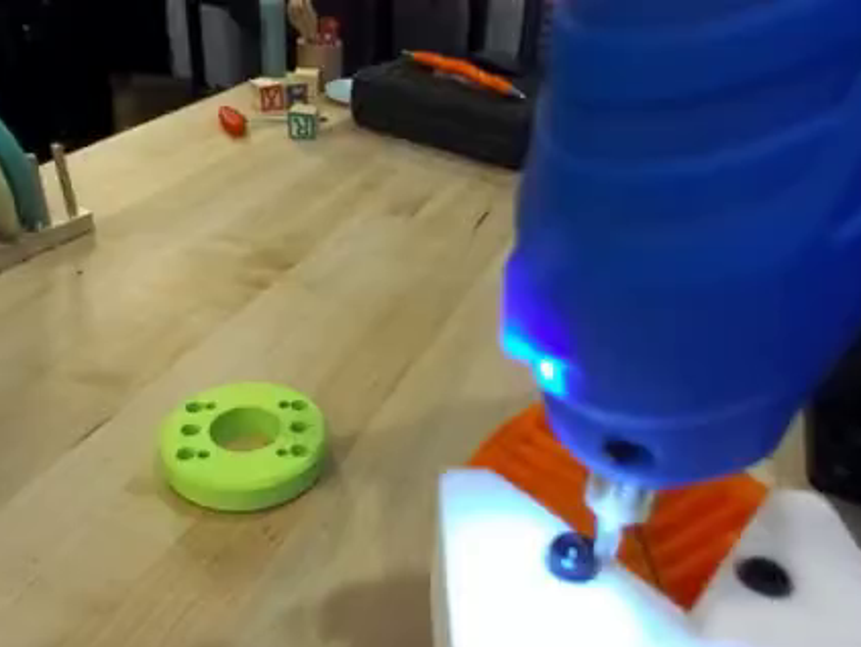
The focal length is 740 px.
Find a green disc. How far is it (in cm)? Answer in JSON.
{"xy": [243, 439], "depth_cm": 41.5}
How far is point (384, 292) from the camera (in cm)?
56.9
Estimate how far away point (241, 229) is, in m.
0.64
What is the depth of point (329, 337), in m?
0.51
